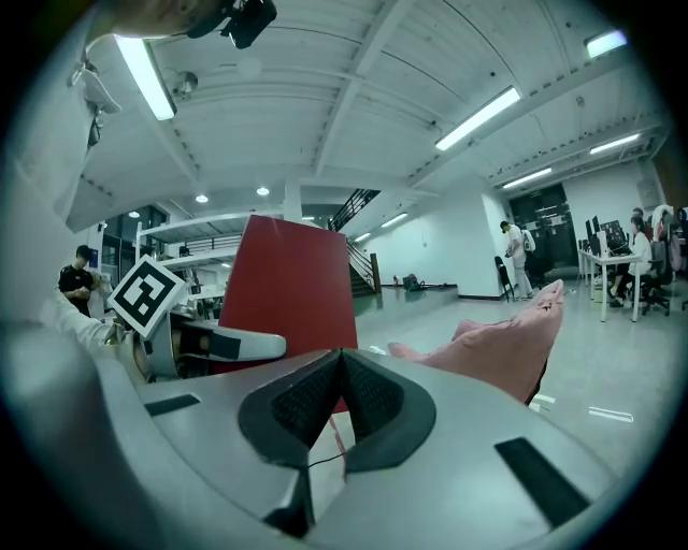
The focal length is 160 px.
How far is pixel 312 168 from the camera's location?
235.1 cm

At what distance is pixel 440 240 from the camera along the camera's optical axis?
3822mm

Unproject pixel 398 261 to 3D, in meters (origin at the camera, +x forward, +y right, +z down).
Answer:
(5.289, 1.805, -0.395)

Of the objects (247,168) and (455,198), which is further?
(455,198)

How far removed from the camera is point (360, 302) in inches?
150.69

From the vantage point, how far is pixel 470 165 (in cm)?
246.8

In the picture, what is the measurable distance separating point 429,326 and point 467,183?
10.722 feet

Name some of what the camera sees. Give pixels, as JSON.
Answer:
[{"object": "book", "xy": [288, 291]}]

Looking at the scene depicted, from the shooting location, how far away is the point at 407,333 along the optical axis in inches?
90.24

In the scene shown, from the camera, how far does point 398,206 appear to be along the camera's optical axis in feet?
14.944

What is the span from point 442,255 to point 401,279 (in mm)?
1688

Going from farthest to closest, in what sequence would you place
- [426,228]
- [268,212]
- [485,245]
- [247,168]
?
[426,228], [485,245], [247,168], [268,212]

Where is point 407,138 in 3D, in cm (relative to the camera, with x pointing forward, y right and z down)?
(191.5, 94.3, -201.1)

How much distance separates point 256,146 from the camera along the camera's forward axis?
5.545 feet

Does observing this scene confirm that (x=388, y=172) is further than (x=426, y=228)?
No

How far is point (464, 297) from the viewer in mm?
3330

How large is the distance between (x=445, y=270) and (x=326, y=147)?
3781mm

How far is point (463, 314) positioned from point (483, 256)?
1.447 metres
